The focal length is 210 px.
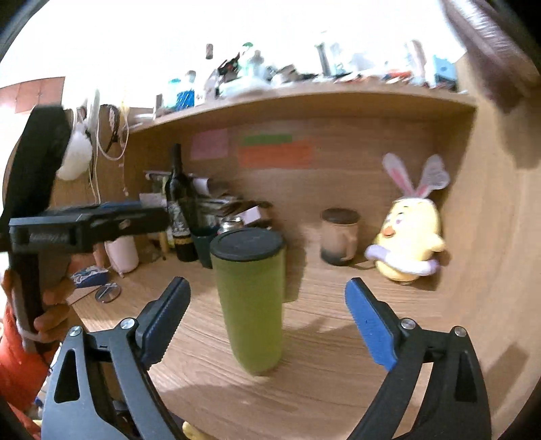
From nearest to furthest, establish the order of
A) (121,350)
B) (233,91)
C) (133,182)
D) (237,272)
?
(121,350) < (237,272) < (233,91) < (133,182)

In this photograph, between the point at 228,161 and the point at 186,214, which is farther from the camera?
the point at 228,161

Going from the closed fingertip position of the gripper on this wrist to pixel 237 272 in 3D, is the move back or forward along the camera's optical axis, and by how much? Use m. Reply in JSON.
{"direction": "forward", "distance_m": 0.025}

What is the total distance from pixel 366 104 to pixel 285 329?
39.9 centimetres

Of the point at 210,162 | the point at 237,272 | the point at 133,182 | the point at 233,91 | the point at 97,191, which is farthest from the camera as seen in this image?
the point at 210,162

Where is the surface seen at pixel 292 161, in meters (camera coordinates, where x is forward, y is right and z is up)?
(0.514, 0.066, 0.158)

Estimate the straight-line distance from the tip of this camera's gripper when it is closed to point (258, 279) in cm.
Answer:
3.1

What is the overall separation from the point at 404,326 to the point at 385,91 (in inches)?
11.29

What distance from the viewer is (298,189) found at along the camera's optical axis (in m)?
0.533

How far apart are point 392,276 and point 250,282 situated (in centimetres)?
32.7

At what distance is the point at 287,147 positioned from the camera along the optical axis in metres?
0.506

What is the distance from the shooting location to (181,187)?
1.493 ft

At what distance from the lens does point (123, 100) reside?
0.407 metres

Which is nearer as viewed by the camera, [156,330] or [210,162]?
[156,330]

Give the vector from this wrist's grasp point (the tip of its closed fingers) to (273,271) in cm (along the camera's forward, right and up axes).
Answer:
(3.4, 0.4, -0.2)

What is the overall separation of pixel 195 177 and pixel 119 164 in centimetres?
23.5

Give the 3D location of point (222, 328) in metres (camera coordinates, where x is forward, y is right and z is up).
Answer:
(0.298, -0.071, -0.167)

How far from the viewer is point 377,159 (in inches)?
16.85

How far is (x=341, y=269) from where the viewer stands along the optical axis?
0.449 meters

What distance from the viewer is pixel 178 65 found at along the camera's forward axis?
1.765 feet

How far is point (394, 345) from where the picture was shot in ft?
0.191

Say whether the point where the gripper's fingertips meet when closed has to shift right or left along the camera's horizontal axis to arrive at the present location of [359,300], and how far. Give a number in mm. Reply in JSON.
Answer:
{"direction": "right", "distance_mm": 46}

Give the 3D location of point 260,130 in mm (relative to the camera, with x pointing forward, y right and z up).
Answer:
(517, -18, 249)

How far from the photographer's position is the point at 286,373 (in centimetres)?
21.5

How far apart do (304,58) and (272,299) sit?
0.504 meters

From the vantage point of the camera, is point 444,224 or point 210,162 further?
point 210,162

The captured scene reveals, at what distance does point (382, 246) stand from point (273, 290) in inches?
11.89
